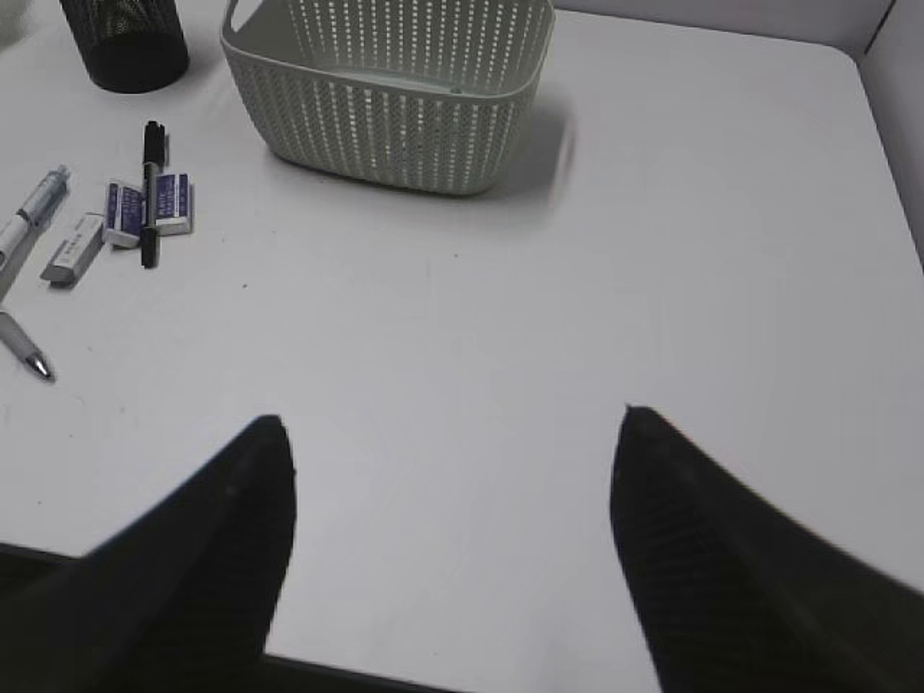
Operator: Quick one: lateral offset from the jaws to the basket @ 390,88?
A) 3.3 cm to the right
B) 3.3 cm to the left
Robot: B) 3.3 cm to the left
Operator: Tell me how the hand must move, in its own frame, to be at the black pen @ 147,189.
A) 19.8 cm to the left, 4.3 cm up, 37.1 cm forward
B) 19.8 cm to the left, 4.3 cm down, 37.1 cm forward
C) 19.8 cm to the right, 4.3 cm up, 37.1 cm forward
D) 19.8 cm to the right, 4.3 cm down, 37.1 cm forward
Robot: B) 19.8 cm to the left, 4.3 cm down, 37.1 cm forward
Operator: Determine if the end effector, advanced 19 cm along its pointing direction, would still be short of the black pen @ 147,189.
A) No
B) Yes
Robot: B) Yes
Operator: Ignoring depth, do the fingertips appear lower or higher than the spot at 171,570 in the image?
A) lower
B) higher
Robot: B) higher
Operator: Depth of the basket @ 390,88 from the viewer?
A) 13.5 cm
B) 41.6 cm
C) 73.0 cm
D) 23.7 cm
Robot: B) 41.6 cm
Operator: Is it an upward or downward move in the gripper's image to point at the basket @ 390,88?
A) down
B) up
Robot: B) up
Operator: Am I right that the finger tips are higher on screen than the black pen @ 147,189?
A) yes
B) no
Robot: B) no
